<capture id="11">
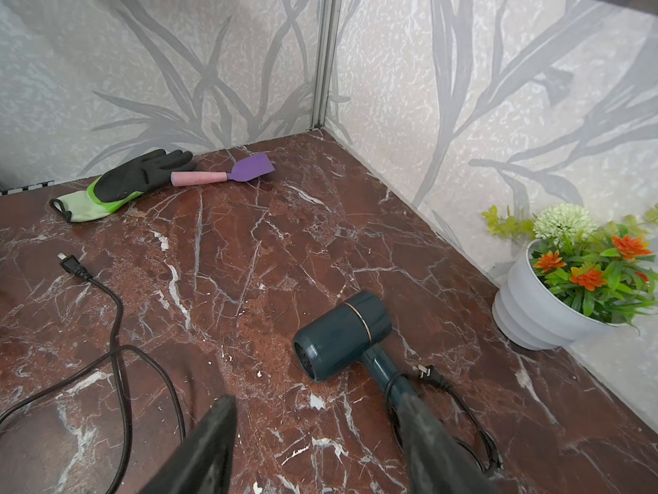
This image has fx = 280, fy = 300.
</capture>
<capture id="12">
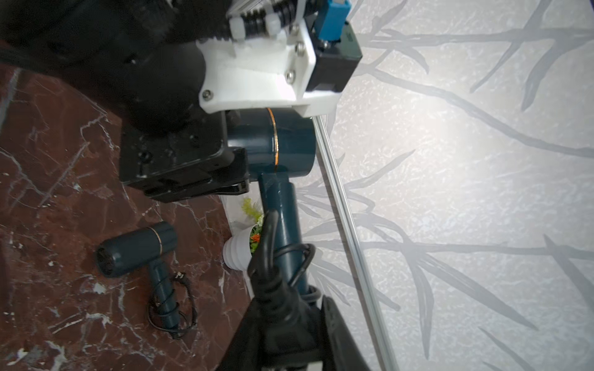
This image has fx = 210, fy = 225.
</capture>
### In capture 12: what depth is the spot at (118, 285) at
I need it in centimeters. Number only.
39.0

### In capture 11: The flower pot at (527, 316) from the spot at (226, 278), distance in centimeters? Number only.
43.3

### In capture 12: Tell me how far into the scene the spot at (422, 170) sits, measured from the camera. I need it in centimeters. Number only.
52.9

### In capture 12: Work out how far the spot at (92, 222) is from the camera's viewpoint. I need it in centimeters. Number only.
38.1

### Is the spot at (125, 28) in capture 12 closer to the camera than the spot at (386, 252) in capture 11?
yes

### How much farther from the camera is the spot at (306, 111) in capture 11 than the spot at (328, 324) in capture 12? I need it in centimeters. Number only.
72.5

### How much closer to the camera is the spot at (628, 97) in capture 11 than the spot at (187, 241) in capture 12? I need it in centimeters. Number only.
20.6

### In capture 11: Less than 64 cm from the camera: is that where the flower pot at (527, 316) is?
yes

